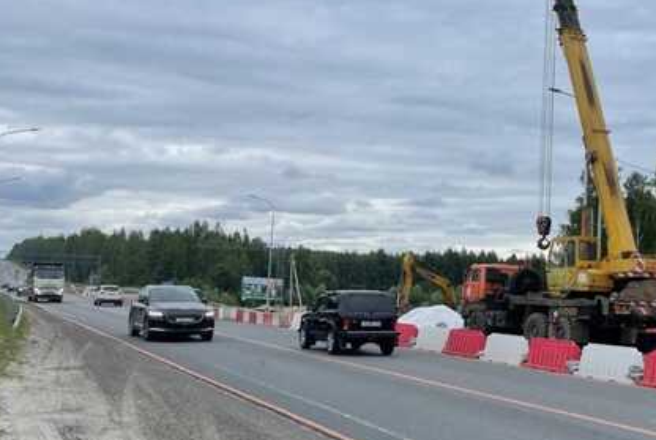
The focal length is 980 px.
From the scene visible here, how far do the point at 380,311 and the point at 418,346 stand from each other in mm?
5722

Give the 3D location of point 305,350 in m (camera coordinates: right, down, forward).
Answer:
(-0.68, 3.91, 29.05)

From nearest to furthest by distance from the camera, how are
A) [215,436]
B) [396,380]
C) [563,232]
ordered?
[215,436], [396,380], [563,232]

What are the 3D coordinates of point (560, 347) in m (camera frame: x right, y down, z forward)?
(5.77, 3.17, 23.81)

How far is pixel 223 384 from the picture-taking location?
18.4 m

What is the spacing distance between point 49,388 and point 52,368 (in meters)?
4.34

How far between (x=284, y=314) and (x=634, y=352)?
3474 centimetres

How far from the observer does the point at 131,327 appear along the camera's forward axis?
34.6 metres

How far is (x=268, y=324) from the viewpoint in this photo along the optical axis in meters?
51.7

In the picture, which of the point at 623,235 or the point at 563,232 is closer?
the point at 623,235

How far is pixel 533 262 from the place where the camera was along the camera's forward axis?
34265 mm

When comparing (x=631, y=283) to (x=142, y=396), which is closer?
(x=142, y=396)

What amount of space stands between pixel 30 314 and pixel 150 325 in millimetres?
23007

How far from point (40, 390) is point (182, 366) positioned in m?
5.64

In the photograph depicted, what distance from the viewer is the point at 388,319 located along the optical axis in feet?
89.8

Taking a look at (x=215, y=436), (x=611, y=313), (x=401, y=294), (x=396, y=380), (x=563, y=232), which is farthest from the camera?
(x=563, y=232)

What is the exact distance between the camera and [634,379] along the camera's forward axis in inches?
813

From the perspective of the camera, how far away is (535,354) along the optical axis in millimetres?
24760

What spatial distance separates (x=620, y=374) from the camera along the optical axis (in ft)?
69.4

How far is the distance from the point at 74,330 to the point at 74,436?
2703 cm

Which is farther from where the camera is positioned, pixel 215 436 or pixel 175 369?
pixel 175 369

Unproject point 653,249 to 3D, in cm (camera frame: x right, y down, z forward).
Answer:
(2203, 201, 6496)

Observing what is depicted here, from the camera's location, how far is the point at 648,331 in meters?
25.3
